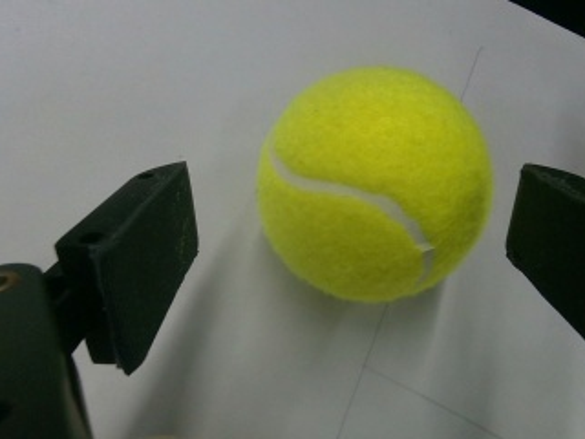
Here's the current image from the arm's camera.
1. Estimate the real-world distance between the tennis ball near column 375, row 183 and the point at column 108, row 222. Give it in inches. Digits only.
2.1
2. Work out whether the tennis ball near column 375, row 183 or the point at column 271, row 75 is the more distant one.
point at column 271, row 75
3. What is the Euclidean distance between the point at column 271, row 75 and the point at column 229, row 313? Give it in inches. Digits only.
4.2
